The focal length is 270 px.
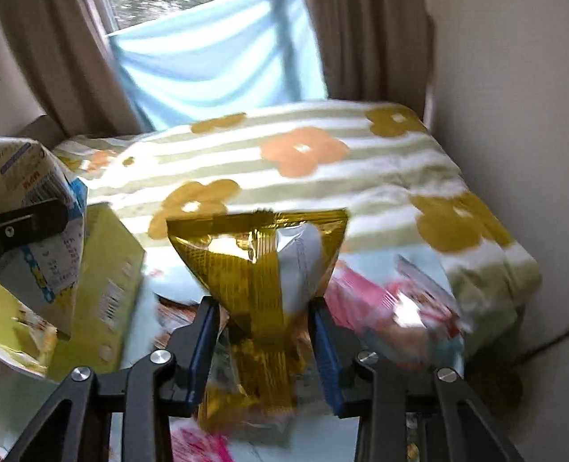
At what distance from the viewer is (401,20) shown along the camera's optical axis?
0.788 meters

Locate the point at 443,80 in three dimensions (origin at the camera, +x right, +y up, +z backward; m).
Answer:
(0.625, 0.574, -0.809)

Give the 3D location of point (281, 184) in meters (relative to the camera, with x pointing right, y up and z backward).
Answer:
(-0.007, 0.116, -0.688)

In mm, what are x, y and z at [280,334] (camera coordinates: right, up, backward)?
(-1, -40, -100)

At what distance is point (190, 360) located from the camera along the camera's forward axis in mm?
75

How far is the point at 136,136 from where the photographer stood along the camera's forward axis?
43.61 inches

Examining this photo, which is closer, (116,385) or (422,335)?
(116,385)

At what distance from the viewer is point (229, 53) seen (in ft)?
3.367

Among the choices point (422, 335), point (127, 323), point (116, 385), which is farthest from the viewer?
point (127, 323)

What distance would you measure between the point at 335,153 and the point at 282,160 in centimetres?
14.8

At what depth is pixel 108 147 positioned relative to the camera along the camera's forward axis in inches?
40.46

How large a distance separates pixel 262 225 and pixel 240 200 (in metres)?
0.580

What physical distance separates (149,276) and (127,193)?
0.571 metres

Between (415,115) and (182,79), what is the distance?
102.9 cm

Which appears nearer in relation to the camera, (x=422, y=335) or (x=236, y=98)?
(x=422, y=335)

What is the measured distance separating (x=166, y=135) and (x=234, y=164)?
0.415 m

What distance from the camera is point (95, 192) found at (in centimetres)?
81.7

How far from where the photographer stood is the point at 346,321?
8.73 inches

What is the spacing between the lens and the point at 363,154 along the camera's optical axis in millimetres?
723

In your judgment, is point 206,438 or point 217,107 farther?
point 217,107

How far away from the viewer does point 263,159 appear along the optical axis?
2.517ft

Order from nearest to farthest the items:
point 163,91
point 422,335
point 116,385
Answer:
point 116,385, point 422,335, point 163,91

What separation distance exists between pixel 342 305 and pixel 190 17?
1302 mm
